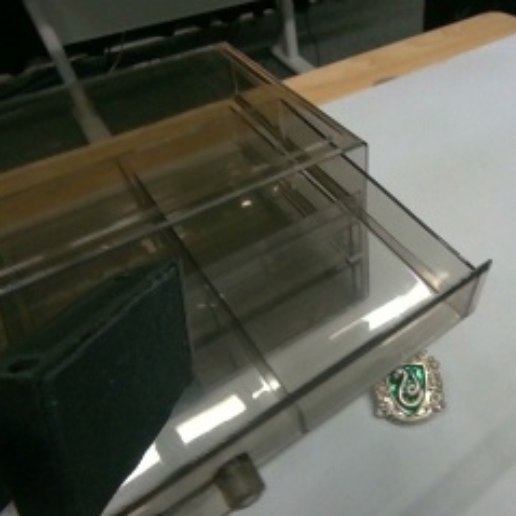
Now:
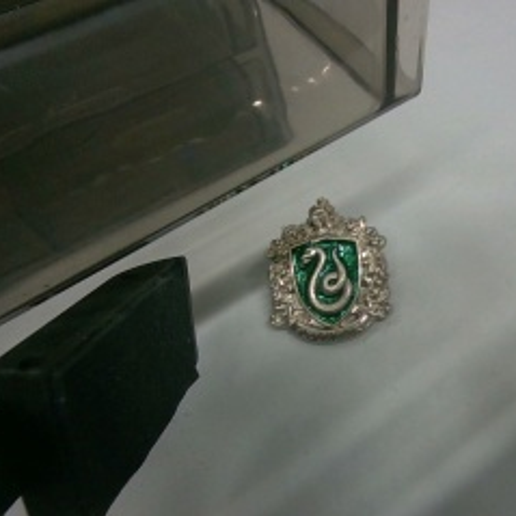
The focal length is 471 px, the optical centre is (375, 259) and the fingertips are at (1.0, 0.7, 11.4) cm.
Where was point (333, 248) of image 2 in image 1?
[411, 369]
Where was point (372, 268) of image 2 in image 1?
[433, 380]
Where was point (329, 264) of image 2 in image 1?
[409, 379]
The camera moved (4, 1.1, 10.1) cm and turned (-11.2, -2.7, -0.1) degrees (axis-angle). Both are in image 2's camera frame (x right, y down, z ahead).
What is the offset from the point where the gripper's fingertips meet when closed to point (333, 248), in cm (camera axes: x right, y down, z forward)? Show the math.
Same point in image 1: (411, 369)
Lens distortion: small
Corrected for the turn = (411, 369) rotated by (11.2, 2.7, 0.1) degrees = (432, 275)
Disparity in x = 432 − 333 = 99 px
Pixels from centre = 432 − 375 = 57 px
Depth = (focal length × move right − pixels from centre × move ahead) ÷ disparity = (471 × 4 − 57 × 10.1) ÷ 99 = (1884 − 575.7) ÷ 99 = 1308.3 ÷ 99 = 13.2 cm
Right of the camera = (x − centre x) × depth ÷ focal length = (333 − 375) × 13.2 ÷ 471 = -1.2 cm
Down from the camera = (y − centre y) × depth ÷ focal length = (248 − 259) × 13.2 ÷ 471 = -0.3 cm
Offset = (right, down, depth) − fingertips = (-1.2, -0.3, 13.2) − (1.0, 0.7, 11.4) = (-2.2, -1.0, 1.8) cm
Between the fingers? no
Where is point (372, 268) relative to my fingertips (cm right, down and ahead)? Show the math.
Same point in image 1: (433, 380)
Lens distortion: small
Corrected for the turn = (433, 380) rotated by (11.2, 2.7, 0.1) degrees = (454, 286)
Disparity in x = 454 − 372 = 82 px
Pixels from centre = 454 − 375 = 79 px
Depth = (focal length × move right − pixels from centre × move ahead) ÷ disparity = (471 × 4 − 79 × 10.1) ÷ 82 = (1884 − 797.9) ÷ 82 = 1086.1 ÷ 82 = 13.2 cm
Right of the camera = (x − centre x) × depth ÷ focal length = (372 − 375) × 13.2 ÷ 471 = -0.1 cm
Down from the camera = (y − centre y) × depth ÷ focal length = (268 − 259) × 13.2 ÷ 471 = 0.3 cm
Offset = (right, down, depth) − fingertips = (-0.1, 0.3, 13.2) − (1.0, 0.7, 11.4) = (-1.1, -0.4, 1.8) cm
Between the fingers? no
